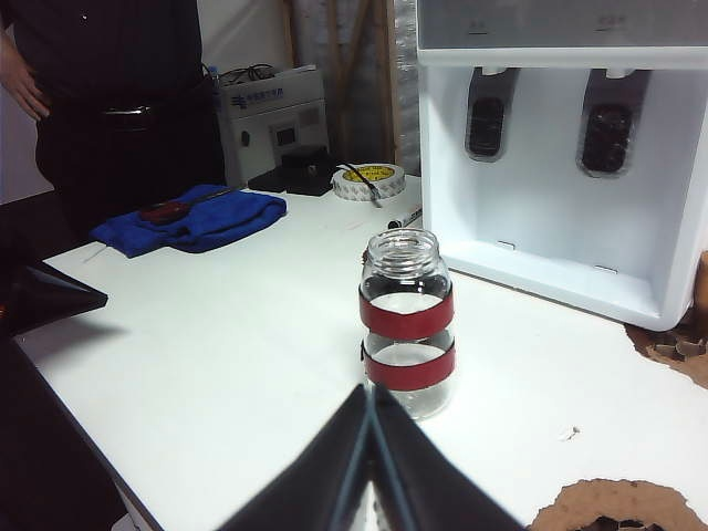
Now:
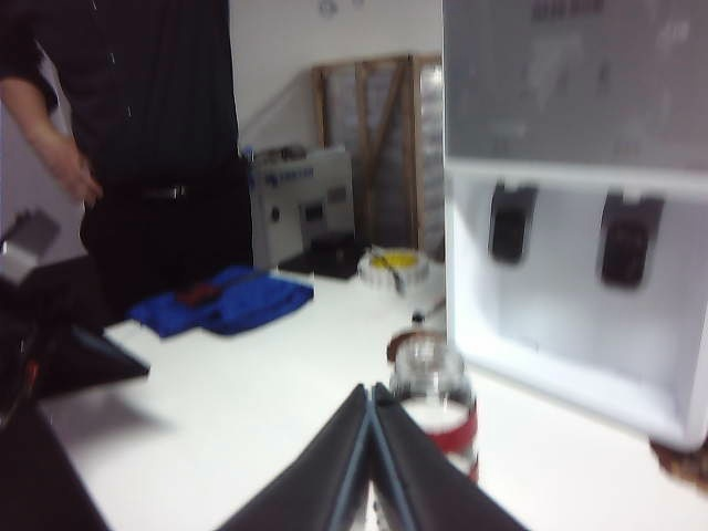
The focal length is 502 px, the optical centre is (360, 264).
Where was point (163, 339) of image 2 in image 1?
[128, 259]
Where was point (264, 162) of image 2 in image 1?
[231, 81]
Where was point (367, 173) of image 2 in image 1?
[340, 93]
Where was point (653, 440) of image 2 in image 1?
[628, 326]
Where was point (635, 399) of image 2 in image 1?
[611, 290]
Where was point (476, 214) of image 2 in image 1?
[452, 107]
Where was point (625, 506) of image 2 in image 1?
[600, 388]
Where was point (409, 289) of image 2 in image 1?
[385, 200]
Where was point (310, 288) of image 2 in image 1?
[282, 201]
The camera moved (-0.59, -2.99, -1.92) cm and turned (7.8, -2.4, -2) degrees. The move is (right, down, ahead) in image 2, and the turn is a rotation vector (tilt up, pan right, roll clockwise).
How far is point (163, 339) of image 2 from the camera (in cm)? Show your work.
Same point in image 1: (128, 259)
Lens distortion: small
Corrected for the turn = (128, 259) rotated by (-7.8, 2.4, 2) degrees = (151, 319)
Parallax in y = 319 - 339 = -20 px
Pixels from centre = 319 - 264 = 55 px
Depth = (focal length × move down - pixels from centre × move ahead) / parallax = (502 × (-2.99) - 55 × (-1.92)) / (-20) = (-1500.98 - (-105.6)) / (-20) = -1395.38 / (-20) = 69.8 cm
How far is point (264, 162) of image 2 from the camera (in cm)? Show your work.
Same point in image 1: (231, 81)
Lens distortion: small
Corrected for the turn = (231, 81) rotated by (-7.8, 2.4, 2) degrees = (263, 153)
Parallax in y = 153 - 162 = -9 px, too small to triangulate
Depth ≈ 205.0 cm
